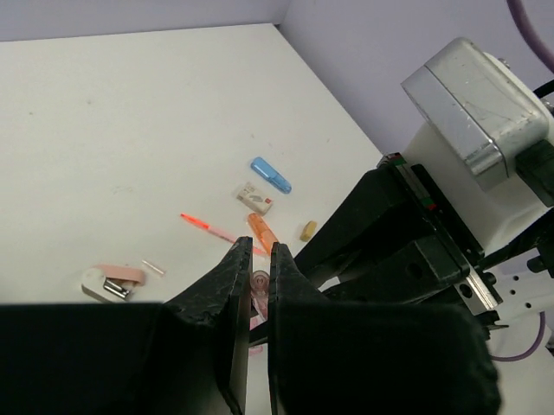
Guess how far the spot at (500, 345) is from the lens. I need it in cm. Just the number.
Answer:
65.1
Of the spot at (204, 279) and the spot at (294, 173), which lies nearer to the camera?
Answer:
spot at (204, 279)
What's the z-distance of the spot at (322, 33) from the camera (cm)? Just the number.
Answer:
82.9
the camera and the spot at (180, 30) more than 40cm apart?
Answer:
Yes.
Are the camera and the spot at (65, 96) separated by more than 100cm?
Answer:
No.
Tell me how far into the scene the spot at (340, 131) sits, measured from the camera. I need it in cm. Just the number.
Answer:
76.9
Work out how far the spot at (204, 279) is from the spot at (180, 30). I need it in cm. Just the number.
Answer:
75.9
